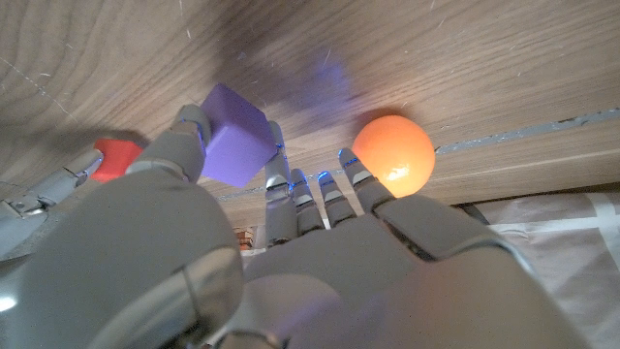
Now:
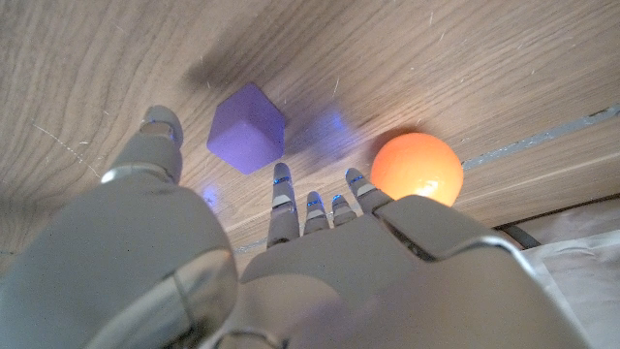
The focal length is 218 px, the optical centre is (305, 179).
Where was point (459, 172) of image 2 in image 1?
[433, 158]
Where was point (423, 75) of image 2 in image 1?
[416, 60]
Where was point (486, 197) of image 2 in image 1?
[454, 179]
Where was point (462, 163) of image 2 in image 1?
[437, 148]
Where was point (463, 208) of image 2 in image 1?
[432, 186]
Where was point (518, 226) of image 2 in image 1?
[475, 206]
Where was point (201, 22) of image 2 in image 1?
out of view
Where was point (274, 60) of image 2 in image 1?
[263, 19]
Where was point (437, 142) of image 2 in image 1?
[416, 130]
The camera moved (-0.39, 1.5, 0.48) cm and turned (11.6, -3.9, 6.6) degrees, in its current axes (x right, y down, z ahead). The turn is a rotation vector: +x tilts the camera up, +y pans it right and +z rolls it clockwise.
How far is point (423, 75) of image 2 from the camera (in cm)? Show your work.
Match in image 1: (416, 60)
Lens distortion: small, but non-square pixels can throw off triangulation
Estimated depth ≈ 16.1 cm
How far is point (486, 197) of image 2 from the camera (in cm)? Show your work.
Match in image 1: (454, 179)
Lens distortion: small
Corrected for the turn = (454, 179) rotated by (-11.6, 3.9, -6.6) degrees = (481, 205)
Disparity in y = 205 - 197 = 8 px, too small to triangulate
Estimated depth ≈ 31.3 cm
